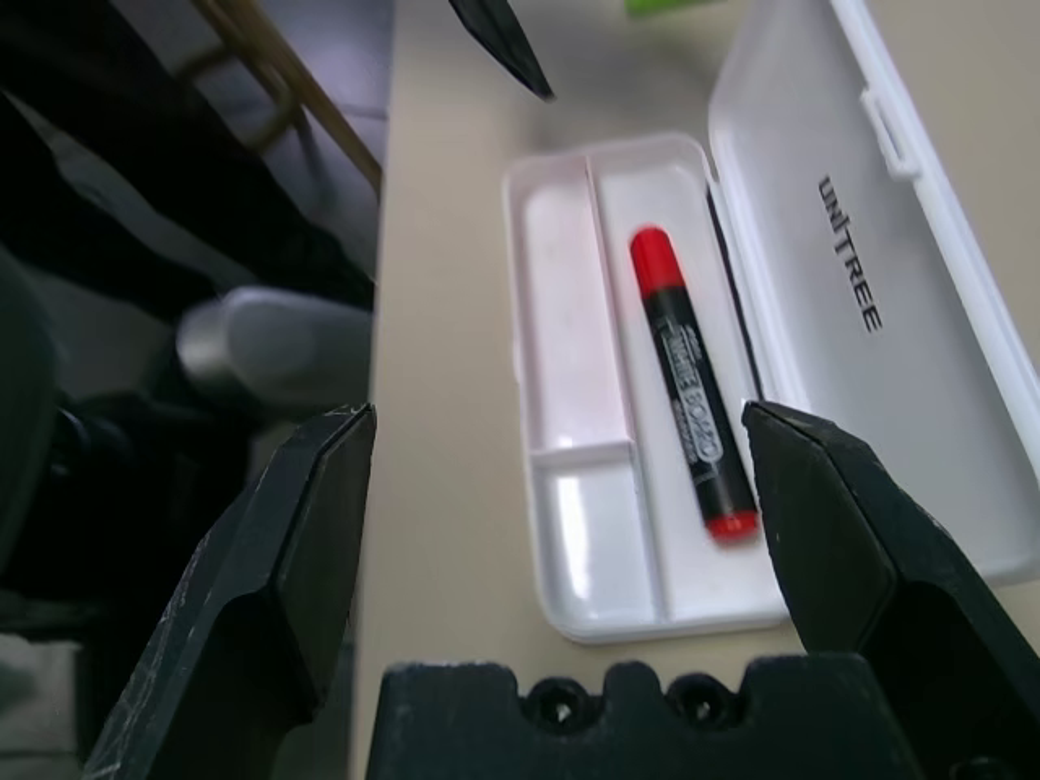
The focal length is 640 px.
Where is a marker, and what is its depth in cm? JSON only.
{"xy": [727, 507], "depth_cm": 20.5}
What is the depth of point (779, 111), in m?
0.221
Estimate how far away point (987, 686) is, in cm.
6.7
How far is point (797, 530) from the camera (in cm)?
9.9
